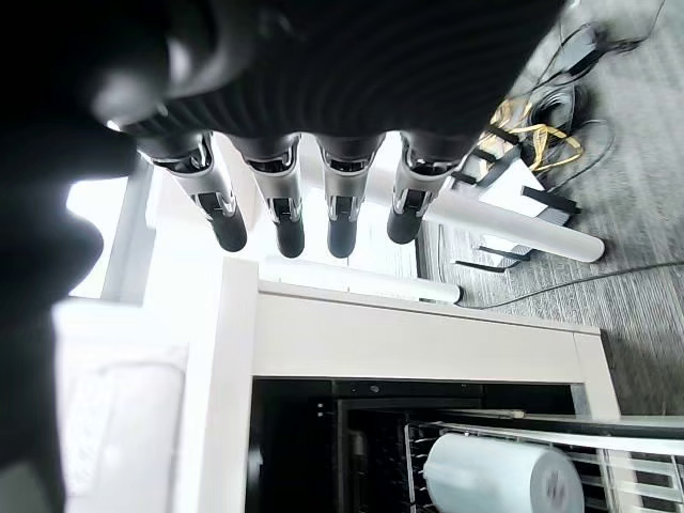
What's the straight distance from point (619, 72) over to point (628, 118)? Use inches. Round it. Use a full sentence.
The straight-line distance between point (619, 72) and point (628, 118) is 5 inches.

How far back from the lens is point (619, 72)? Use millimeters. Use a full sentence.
Point (619, 72) is at a depth of 767 millimeters.

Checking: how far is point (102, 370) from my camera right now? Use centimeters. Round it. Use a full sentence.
In camera coordinates, point (102, 370) has a depth of 74 centimeters.

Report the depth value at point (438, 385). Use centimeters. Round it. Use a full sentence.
The camera is separated from point (438, 385) by 45 centimeters.

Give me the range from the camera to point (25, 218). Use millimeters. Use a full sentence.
The z-distance from the camera to point (25, 218) is 203 millimeters.

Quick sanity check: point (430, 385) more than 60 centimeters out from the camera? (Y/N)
N.

